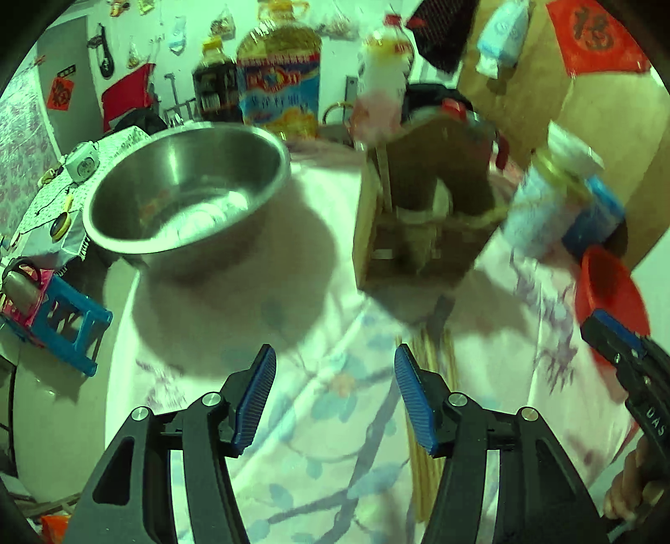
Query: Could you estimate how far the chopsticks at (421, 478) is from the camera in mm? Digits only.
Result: 191
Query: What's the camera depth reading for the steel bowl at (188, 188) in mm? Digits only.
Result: 351
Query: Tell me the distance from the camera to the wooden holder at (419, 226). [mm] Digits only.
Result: 223
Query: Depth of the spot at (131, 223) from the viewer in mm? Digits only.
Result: 277
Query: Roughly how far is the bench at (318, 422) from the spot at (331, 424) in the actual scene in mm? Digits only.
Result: 13
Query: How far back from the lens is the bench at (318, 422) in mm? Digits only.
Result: 221
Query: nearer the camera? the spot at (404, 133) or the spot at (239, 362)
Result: spot at (404, 133)
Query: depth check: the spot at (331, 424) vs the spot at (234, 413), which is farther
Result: spot at (331, 424)
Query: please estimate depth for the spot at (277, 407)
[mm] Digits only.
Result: 225
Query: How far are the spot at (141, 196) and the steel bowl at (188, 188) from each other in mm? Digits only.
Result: 84
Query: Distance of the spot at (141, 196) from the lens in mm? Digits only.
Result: 292
